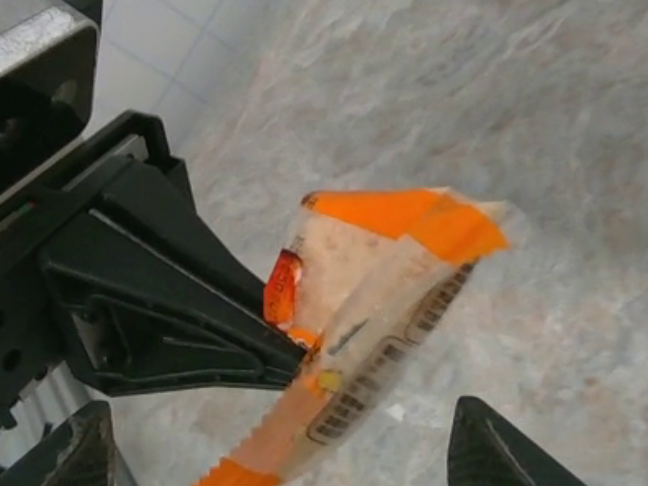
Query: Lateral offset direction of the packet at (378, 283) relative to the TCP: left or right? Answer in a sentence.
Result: Relative to my fingers, the packet is on my right.
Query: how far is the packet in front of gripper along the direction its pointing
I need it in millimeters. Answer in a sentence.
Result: Ignoring sideways offset, the packet is ahead of the fingertips along the gripper's axis by 35 millimetres.
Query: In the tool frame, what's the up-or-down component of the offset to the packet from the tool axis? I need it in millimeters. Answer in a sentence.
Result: In end-effector coordinates, the vertical delta from the gripper's pointing axis to the packet is 3 millimetres up.
